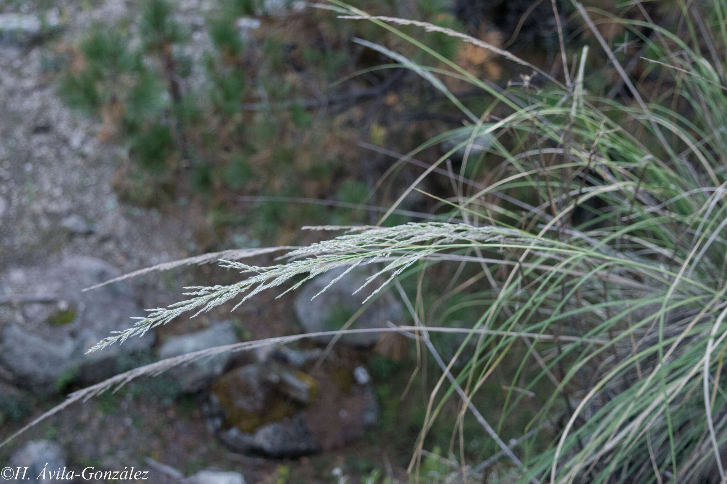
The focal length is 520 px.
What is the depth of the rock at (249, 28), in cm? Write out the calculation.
Opposite edges: (235, 24), (261, 24)
Real span ≈ 10.4 cm
Span in the image = 261 - 235 = 26 px
Depth = focal length × real span / span in the image = 520 × 10.4 / 26 = 208.0 cm
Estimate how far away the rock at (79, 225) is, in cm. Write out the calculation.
Opposite edges: (64, 217), (92, 234)
Real span ≈ 18.5 cm
Span in the image = √((92 - 64)² + (234 - 217)²) = 33 px
Depth = focal length × real span / span in the image = 520 × 18.5 / 33 = 291.5 cm
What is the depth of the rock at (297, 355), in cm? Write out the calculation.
Opposite edges: (271, 352), (319, 356)
Real span ≈ 25.7 cm
Span in the image = √((319 - 271)² + (356 - 352)²) = 48 px
Depth = focal length × real span / span in the image = 520 × 25.7 / 48 = 278.4 cm
